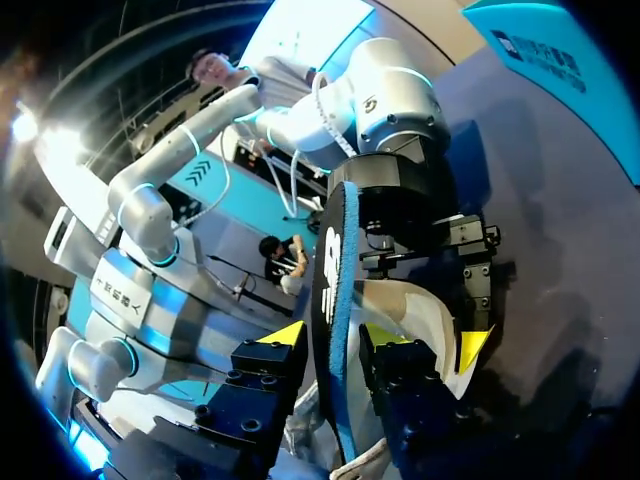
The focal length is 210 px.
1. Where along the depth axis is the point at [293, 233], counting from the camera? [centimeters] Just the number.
260.5
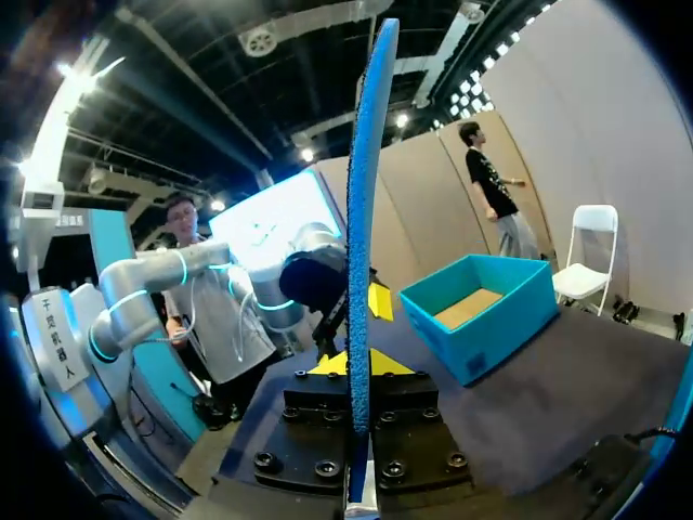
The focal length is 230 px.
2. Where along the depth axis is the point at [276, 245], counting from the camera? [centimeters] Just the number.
180.4
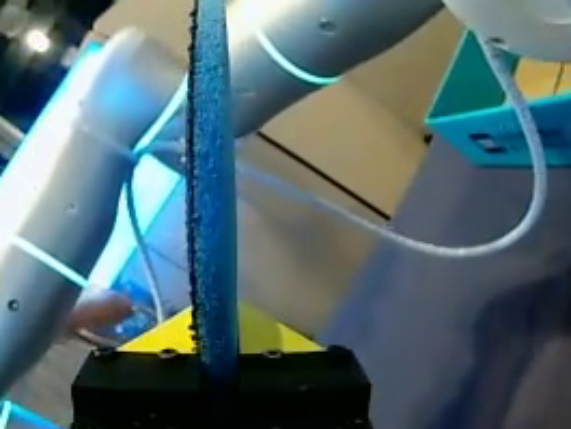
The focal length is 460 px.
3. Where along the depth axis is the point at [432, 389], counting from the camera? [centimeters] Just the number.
59.5
